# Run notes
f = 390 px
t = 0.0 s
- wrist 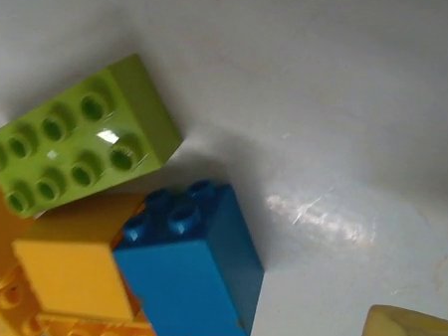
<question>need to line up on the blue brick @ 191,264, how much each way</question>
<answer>Needs 0.3 cm right and 0.4 cm up to point at the blue brick @ 191,264.</answer>
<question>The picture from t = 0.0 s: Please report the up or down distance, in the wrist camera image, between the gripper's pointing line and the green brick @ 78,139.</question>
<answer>Target offset 3.2 cm up.</answer>
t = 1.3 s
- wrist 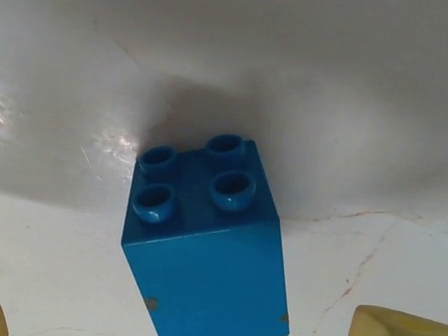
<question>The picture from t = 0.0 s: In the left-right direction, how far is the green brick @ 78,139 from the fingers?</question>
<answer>Estimate: 3.0 cm left.</answer>
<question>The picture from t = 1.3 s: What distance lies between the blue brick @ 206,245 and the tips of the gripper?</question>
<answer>I estimate 2.6 cm.</answer>
